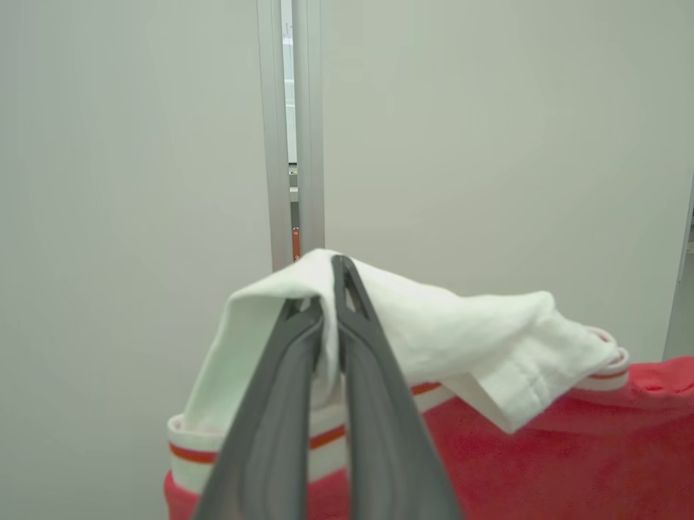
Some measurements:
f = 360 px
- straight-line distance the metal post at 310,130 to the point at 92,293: 36.6 cm
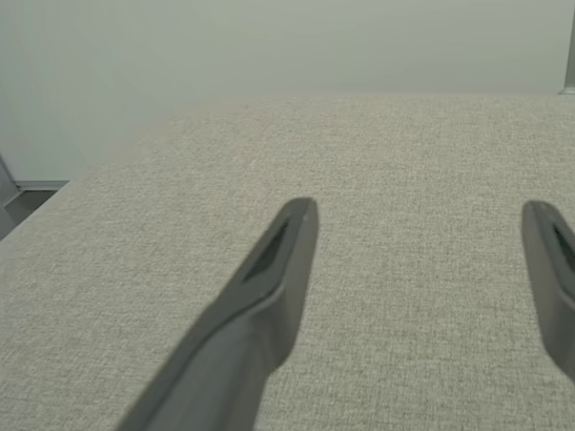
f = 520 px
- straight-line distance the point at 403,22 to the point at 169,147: 42.5 cm
